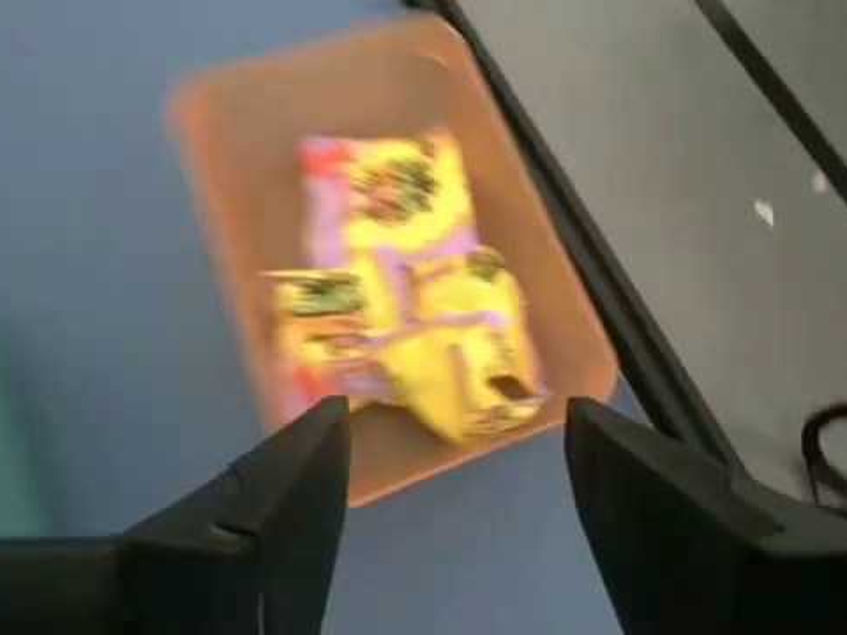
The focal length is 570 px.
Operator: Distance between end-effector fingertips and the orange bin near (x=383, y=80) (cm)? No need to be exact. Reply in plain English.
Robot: The straight-line distance between the gripper tips and the orange bin is 20 centimetres.
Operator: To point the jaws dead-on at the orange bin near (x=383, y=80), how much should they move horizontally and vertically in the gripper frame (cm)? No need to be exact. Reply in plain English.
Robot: The in-plane displacement from the gripper axis to the orange bin near (x=383, y=80) amounts to 2 centimetres to the left and 7 centimetres up.
